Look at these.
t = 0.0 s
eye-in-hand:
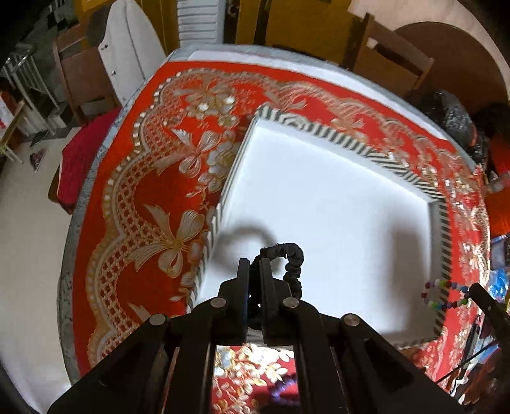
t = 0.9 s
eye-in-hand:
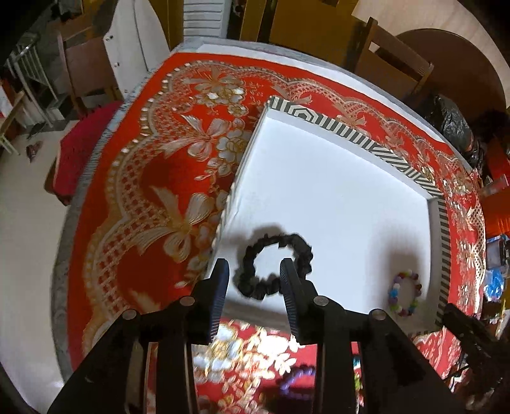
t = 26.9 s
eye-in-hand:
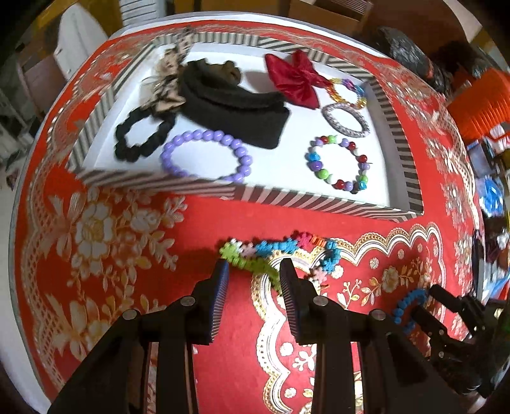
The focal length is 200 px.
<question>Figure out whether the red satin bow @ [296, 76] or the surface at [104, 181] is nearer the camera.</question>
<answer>The surface at [104, 181].</answer>
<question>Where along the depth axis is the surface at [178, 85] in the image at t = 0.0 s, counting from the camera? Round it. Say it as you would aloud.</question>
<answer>Ten inches.</answer>
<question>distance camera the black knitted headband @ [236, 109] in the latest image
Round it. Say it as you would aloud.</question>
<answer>Five inches.</answer>
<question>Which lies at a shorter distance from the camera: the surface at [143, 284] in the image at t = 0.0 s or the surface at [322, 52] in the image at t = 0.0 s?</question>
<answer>The surface at [143, 284] in the image at t = 0.0 s.</answer>
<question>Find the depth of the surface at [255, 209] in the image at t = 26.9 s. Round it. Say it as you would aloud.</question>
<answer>Six inches.</answer>
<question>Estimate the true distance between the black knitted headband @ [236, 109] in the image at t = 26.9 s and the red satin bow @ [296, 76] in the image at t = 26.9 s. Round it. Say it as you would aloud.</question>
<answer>Four inches.</answer>
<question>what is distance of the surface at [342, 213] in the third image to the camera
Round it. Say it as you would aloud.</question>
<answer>Six inches.</answer>
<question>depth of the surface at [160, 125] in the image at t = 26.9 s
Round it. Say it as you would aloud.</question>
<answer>Six inches.</answer>
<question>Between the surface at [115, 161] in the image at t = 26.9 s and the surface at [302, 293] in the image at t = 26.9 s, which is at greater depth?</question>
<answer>The surface at [115, 161] in the image at t = 26.9 s.</answer>
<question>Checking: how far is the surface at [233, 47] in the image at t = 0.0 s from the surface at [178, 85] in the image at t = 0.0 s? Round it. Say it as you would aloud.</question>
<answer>Seven inches.</answer>
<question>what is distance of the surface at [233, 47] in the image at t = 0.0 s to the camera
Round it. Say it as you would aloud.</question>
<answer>Twelve inches.</answer>
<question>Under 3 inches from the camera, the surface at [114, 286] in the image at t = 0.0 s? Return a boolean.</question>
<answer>False</answer>
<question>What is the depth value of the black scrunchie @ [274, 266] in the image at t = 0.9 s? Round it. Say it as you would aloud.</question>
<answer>Seven inches.</answer>
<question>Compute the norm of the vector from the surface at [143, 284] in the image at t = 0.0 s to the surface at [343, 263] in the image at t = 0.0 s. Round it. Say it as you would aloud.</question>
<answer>Eight inches.</answer>
